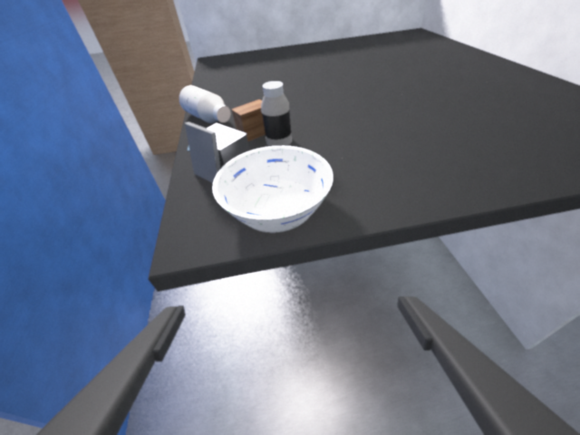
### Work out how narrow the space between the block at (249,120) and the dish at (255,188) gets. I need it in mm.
Roughly 111 mm.

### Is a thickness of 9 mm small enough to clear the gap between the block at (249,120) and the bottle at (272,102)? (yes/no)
Yes.

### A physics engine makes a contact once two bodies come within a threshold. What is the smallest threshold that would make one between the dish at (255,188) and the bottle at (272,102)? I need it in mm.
Roughly 74 mm.

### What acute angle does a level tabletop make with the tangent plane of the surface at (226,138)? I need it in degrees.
Roughly 0°.

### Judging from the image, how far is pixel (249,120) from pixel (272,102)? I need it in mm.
Roughly 67 mm.

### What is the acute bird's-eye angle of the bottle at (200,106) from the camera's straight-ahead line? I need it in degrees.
Roughly 40°.

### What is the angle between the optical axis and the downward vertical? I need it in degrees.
Roughly 46°.

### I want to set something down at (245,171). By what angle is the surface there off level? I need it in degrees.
Roughly 63°.

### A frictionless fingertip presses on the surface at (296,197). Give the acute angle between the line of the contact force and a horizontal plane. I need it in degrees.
Roughly 90°.

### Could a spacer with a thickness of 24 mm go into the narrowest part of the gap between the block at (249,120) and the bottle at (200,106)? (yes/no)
Yes.

